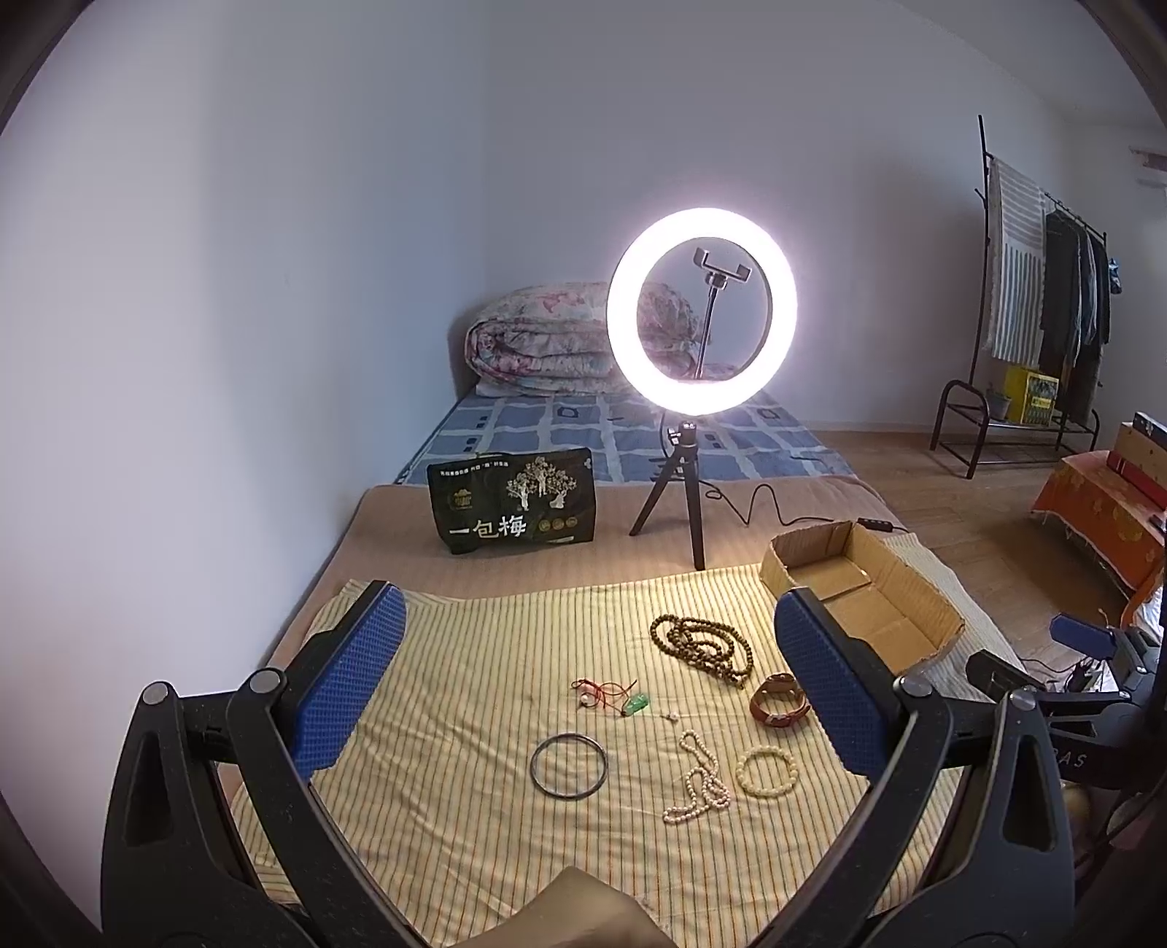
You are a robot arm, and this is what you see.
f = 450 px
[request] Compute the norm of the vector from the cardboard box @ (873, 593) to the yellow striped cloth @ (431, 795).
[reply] 58.8 cm
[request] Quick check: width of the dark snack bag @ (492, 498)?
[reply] 12.2 cm
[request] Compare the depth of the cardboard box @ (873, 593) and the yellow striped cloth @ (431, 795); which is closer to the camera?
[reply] the yellow striped cloth
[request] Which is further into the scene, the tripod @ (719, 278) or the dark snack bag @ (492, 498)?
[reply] the dark snack bag
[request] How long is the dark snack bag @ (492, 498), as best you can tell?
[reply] 23.3 cm
